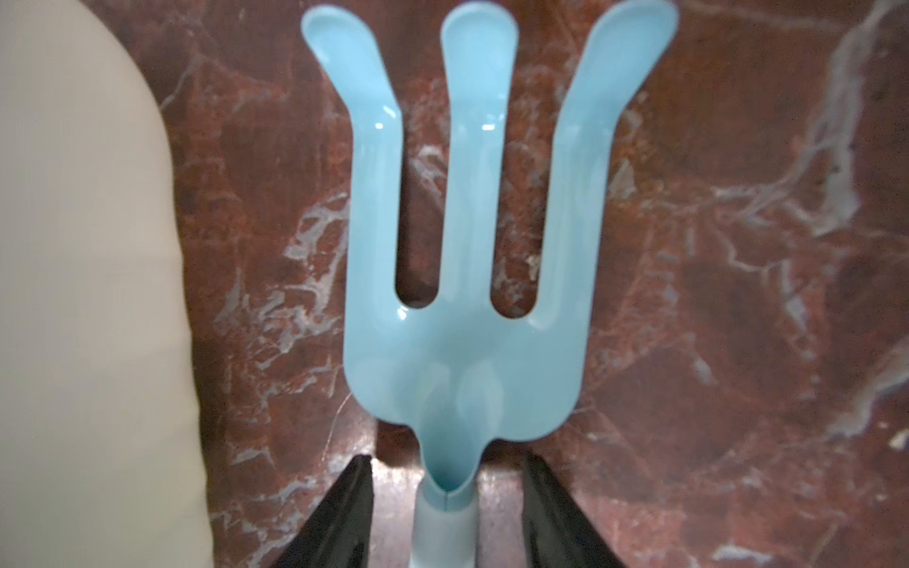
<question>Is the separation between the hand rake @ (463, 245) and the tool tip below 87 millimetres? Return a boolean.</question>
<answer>True</answer>
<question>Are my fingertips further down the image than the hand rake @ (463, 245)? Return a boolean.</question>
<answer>True</answer>
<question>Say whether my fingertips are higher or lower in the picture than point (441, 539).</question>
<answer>Higher</answer>
